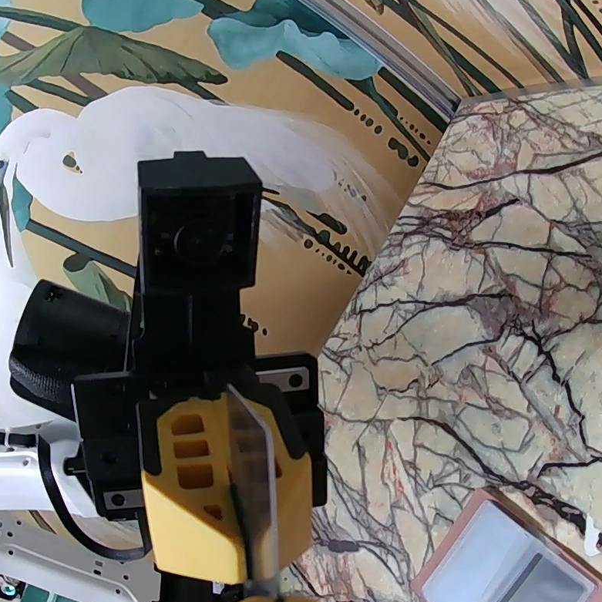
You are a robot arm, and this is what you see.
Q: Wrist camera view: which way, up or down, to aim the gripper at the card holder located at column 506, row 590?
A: Down, in its own frame.
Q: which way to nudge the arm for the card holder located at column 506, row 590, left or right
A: Easy: right.
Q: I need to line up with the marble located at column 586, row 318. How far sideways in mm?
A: Roughly 252 millimetres right for the marble.
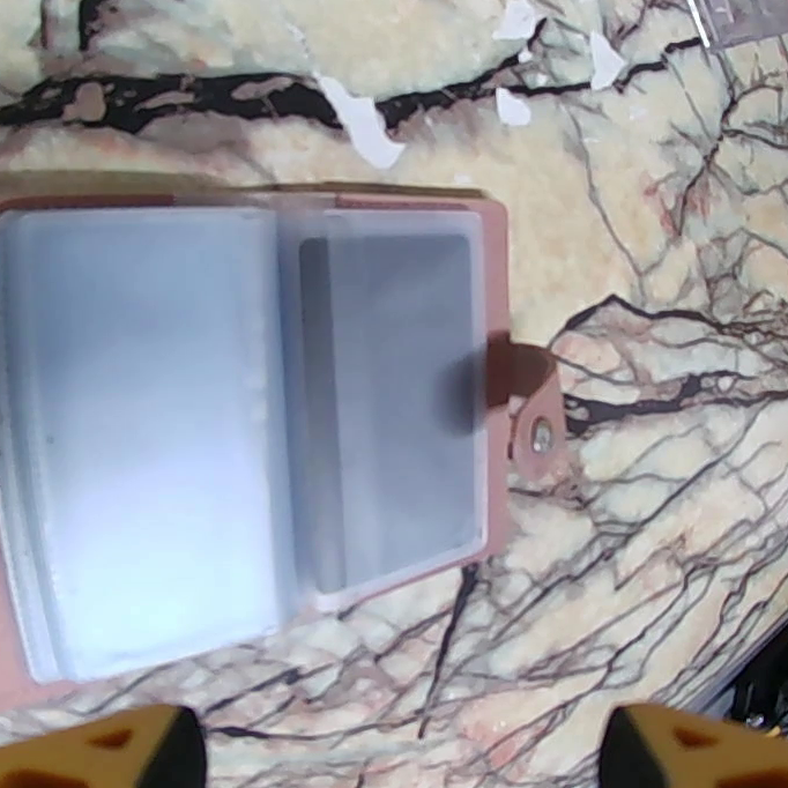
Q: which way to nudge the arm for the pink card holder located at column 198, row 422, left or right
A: Easy: left.
